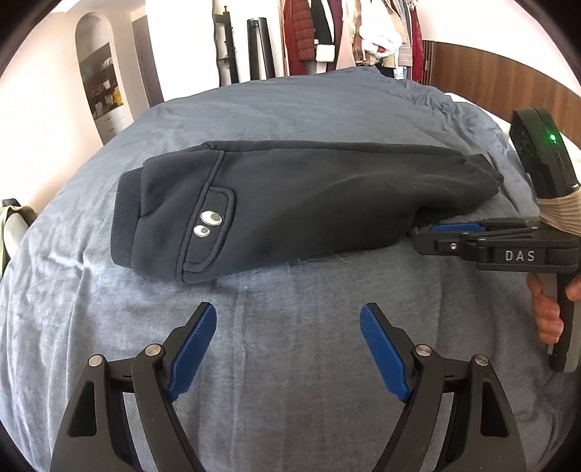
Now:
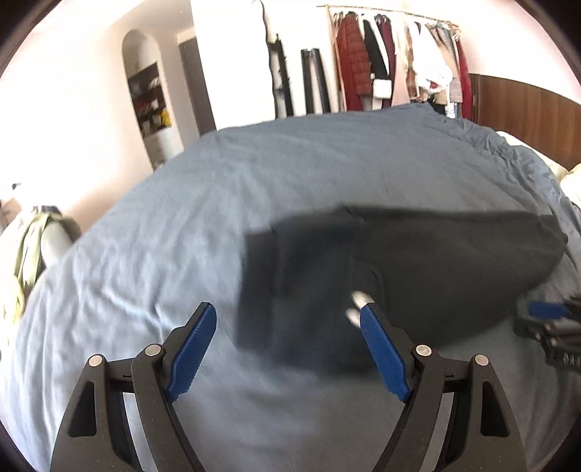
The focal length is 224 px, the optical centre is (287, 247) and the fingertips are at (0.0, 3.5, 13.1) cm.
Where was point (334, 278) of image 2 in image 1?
[186, 201]
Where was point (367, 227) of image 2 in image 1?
[226, 158]
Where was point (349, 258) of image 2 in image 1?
[204, 184]
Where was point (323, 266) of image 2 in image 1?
[178, 192]
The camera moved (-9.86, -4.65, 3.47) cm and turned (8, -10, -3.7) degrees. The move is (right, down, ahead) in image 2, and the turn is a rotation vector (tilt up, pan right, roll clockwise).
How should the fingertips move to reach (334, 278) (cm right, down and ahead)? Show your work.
In image 1: (186, 201)
Lens distortion: too large to triangulate
Depth by eye ≈ 18.7 cm
Right of the camera = (x - centre x) × depth / focal length = (334 - 287) × 18.7 / 224 = 3.9 cm
Down from the camera = (y - centre y) × depth / focal length = (278 - 247) × 18.7 / 224 = 2.6 cm
From the fingertips = (right, down, depth) - fingertips = (3.9, 2.6, 18.7) - (0.0, 3.5, 13.1) = (3.9, -0.9, 5.6) cm
Is that point where the fingertips would close? no
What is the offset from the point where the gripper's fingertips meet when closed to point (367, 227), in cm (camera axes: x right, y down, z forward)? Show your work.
In image 1: (226, 158)
Lens distortion: too large to triangulate
Depth by eye ≈ 21.6 cm
Right of the camera ≈ 8.0 cm
Down from the camera ≈ -1.9 cm
From the fingertips = (right, down, depth) - fingertips = (8.0, -1.9, 21.6) - (0.0, 3.5, 13.1) = (8.0, -5.4, 8.5) cm
Is that point where the fingertips would close? no
